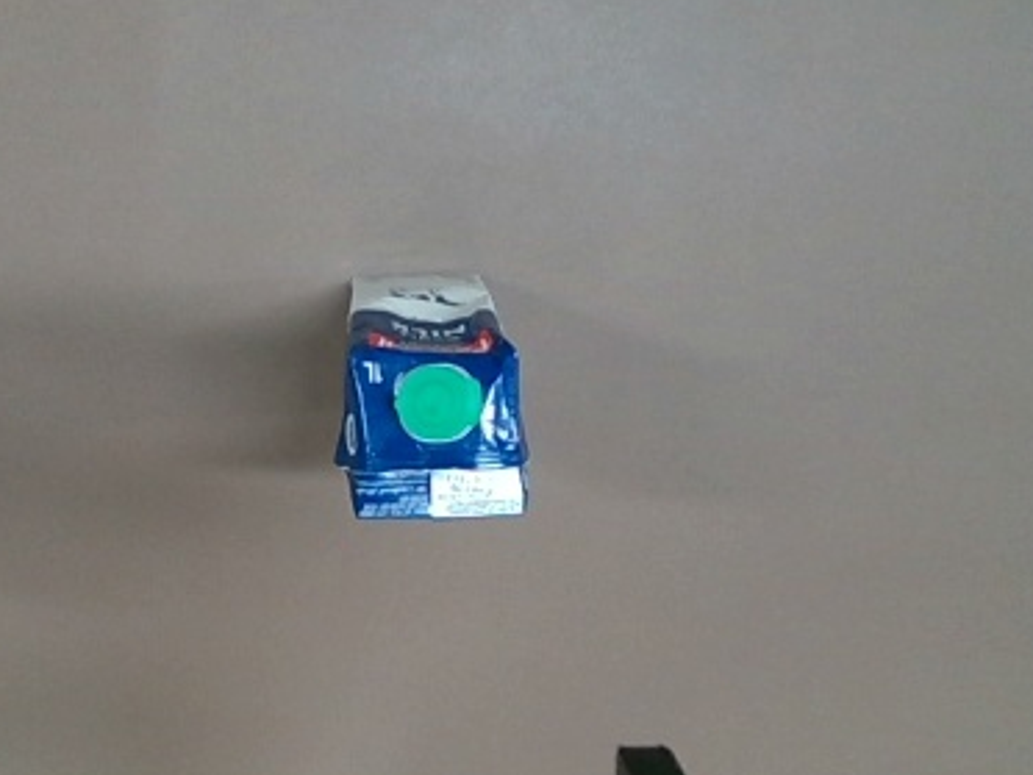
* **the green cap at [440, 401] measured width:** 37 millimetres
